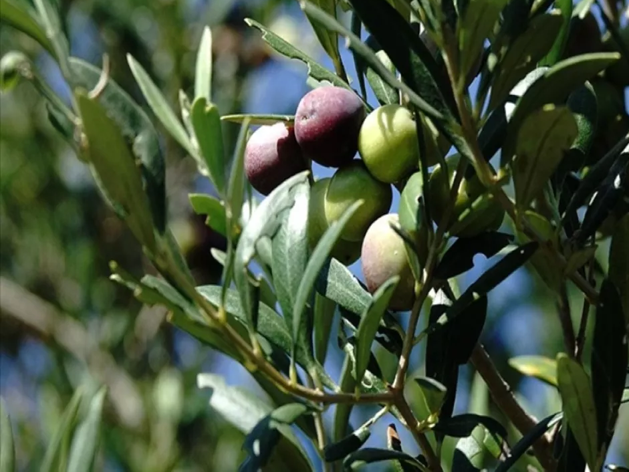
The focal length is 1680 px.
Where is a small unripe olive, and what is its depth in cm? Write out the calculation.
Position in the image: (388, 262)
Endpoints: (376, 219), (402, 310)
Span in pixels = √((402 - 376)² + (310 - 219)²) = 95 px
True span ≈ 2.2 cm
Distance = focal length · true span / span in pixels = 1680 · 2.2 / 95 = 38.9 cm
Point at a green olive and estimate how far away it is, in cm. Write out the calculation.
Position in the image: (350, 194)
Endpoints: (353, 241), (357, 160)
Span in pixels = √((357 - 353)² + (241 - 160)²) = 81 px
True span ≈ 1.9 cm
Distance = focal length · true span / span in pixels = 1680 · 1.9 / 81 = 39.4 cm
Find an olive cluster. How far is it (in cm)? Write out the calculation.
Position in the image: (365, 180)
Endpoints: (271, 124), (468, 235)
Span in pixels = √((468 - 271)² + (235 - 124)²) = 226 px
True span ≈ 5.4 cm
Distance = focal length · true span / span in pixels = 1680 · 5.4 / 226 = 40.1 cm
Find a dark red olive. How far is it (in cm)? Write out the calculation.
Position in the image: (329, 124)
Endpoints: (325, 166), (332, 87)
Span in pixels = √((332 - 325)² + (166 - 87)²) = 79 px
True span ≈ 1.9 cm
Distance = focal length · true span / span in pixels = 1680 · 1.9 / 79 = 40.4 cm
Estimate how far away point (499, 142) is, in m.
0.374
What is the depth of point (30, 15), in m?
0.343
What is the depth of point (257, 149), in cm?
42.0
